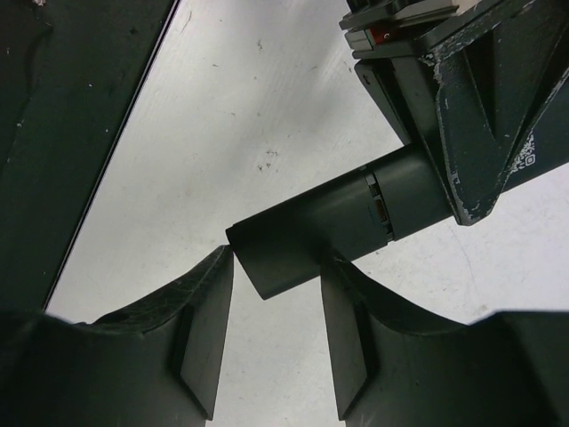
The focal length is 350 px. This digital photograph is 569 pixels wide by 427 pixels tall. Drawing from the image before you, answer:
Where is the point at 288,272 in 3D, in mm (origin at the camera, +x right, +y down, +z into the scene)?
(3, 26, 151)

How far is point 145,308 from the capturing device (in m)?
0.082

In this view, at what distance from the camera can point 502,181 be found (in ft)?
0.461

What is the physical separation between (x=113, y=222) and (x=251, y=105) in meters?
0.157

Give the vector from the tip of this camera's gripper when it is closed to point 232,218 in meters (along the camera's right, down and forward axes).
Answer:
(-0.043, -0.013, 0.174)

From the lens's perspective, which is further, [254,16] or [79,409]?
[254,16]

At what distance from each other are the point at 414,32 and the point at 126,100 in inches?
9.37

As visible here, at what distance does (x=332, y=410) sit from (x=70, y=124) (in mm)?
423

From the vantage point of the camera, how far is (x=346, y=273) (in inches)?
4.33

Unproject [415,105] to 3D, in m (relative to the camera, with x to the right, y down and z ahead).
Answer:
(0.047, -0.038, 0.123)

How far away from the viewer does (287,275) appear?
152 millimetres

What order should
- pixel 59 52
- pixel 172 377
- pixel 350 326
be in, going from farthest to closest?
1. pixel 59 52
2. pixel 350 326
3. pixel 172 377

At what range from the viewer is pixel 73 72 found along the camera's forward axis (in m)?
0.260

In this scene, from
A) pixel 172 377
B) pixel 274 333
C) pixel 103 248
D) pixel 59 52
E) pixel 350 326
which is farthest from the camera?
pixel 274 333

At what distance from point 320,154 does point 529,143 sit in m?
0.190

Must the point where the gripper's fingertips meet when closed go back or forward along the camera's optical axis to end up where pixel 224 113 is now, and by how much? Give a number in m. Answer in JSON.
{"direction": "forward", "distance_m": 0.142}

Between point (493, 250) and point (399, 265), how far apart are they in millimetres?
117

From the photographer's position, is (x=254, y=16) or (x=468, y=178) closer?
(x=468, y=178)

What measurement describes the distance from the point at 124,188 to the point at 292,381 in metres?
0.284

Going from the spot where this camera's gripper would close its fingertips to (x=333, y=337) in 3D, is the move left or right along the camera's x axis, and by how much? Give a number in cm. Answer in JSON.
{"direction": "right", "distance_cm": 2.0}

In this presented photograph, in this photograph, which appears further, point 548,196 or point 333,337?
point 548,196

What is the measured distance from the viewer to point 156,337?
0.061 metres

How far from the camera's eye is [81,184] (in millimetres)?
288

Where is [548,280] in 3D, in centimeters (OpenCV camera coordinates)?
(33.0, 8.5, 42.9)

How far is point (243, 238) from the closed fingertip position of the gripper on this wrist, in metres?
0.016

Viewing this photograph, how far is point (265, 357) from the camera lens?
38.6 cm

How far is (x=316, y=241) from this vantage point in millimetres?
147
